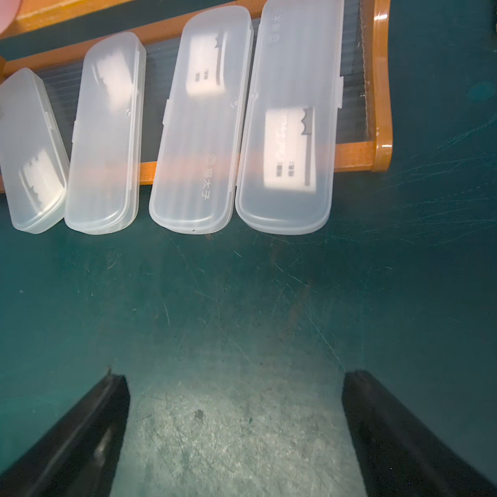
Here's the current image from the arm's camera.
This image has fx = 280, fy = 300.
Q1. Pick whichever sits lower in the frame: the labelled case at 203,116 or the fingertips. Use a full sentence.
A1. In the frame, the fingertips appear lower than the labelled case at 203,116.

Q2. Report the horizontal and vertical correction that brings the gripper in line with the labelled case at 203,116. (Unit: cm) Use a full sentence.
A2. The planar move that aligns the end effector with the labelled case at 203,116 is 3.1 cm to the left and 7.0 cm up.

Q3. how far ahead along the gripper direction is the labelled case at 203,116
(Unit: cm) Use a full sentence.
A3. The remaining forward travel before the fingers are even with the labelled case at 203,116 is 22.6 cm.

